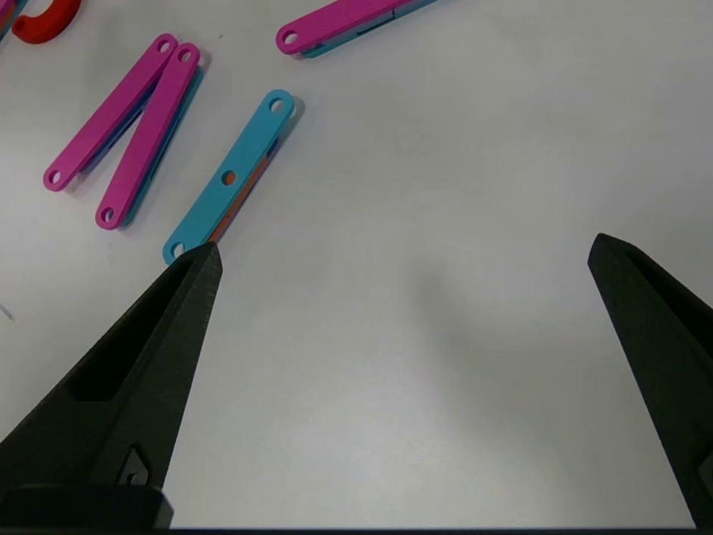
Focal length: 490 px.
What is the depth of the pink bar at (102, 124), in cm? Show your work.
Physical span ~ 12.9 cm
Edges: (49, 189), (175, 37)
Span in the image = sqrt((175 - 49)**2 + (189 - 37)**2) = 197 px
Distance = focal length * physical span / span in the image = 490 * 12.9 / 197 = 32.1 cm
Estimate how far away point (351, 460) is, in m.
0.231
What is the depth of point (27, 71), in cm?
36.4
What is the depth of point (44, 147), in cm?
34.1
